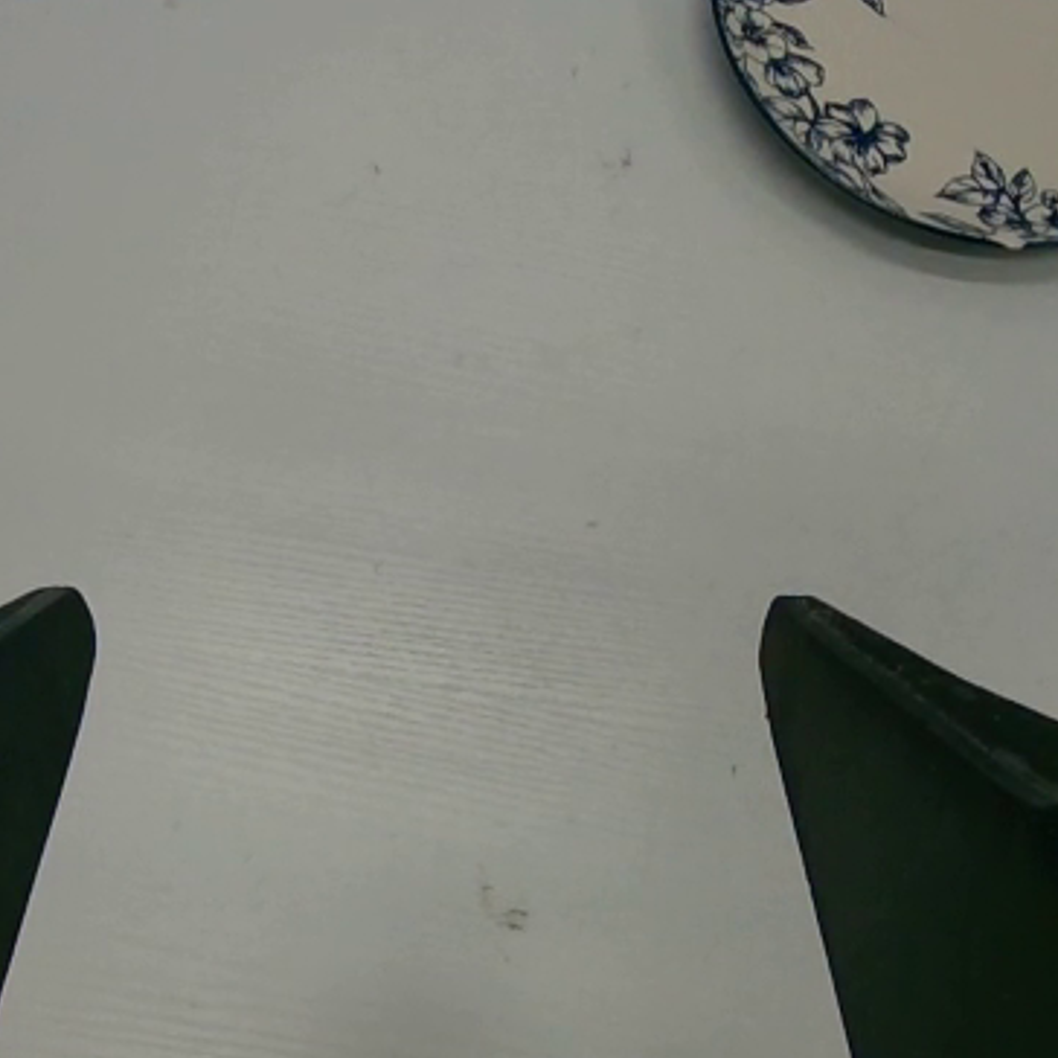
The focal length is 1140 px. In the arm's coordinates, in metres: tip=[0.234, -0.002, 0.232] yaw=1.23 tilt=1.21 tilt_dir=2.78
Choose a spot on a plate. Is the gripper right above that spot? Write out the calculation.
Plate: at (980, 10)
Where the gripper would land: (415, 760)
Error right in the picture ≈ 0.221 m
Error up in the picture ≈ 0.293 m
Picture right, in the arm's axes = (cos(yaw), sin(yaw)) = (cos(1.23), sin(1.23)) = (0.334, 0.942)
Picture up, in the arm's axes = (-sin(yaw), cos(yaw)) = (-0.942, 0.334)
Move = error right × picture right + error up × picture up = 0.221 × (0.334, 0.942) + 0.293 × (-0.942, 0.334) = (-0.202, 0.306) m
Target = tip + move = (0.234, -0.002) + (-0.202, 0.306) = (0.032, 0.304) m
Distance to move = √((-0.202)² + 0.306²) = 0.367 m
Lined up (within 0.02 m)? 0.367 ≥ 0.02, so no
